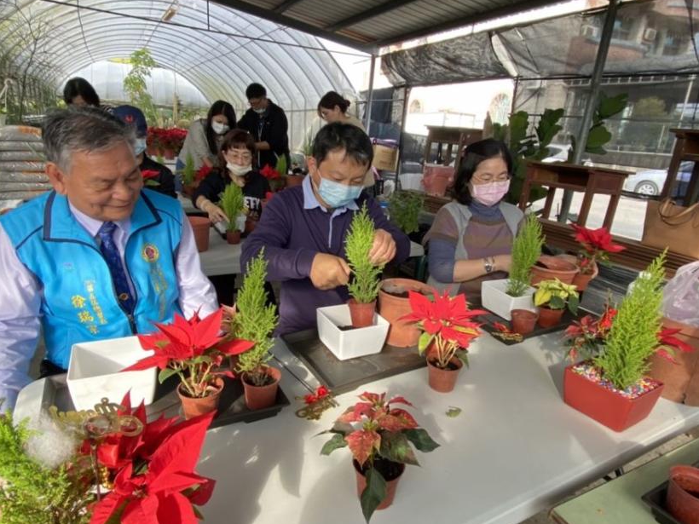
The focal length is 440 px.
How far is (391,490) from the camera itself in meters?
0.83

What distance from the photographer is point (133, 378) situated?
39.4 inches

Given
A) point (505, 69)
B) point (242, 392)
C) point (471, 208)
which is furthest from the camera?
point (505, 69)

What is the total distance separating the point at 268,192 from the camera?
3361 mm

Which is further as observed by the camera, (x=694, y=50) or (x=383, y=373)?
(x=694, y=50)

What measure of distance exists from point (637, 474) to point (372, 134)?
1082 centimetres

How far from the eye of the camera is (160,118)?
14.3 metres

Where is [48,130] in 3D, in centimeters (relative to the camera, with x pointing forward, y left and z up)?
(123, 84, 36)

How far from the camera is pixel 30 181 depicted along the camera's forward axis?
531 cm

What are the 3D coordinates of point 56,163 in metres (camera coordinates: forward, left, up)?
(1.25, 0.83, 0.28)

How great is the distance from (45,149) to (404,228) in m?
2.88

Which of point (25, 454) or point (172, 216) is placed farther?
point (172, 216)

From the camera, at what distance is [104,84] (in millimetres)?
22646

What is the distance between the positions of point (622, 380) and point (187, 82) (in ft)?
84.4

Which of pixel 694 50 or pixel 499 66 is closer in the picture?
pixel 694 50

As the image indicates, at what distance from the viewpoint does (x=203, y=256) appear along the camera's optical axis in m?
2.48

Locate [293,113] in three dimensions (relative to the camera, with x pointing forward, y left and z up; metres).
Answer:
(15.76, 1.99, 5.28)

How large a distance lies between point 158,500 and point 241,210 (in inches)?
97.0

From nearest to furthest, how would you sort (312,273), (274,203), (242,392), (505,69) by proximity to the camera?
(242,392) < (312,273) < (274,203) < (505,69)

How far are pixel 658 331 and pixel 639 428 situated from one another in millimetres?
261

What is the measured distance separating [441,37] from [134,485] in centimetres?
848

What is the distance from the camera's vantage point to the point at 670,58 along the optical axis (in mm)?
4811

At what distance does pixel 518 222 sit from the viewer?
7.91 feet
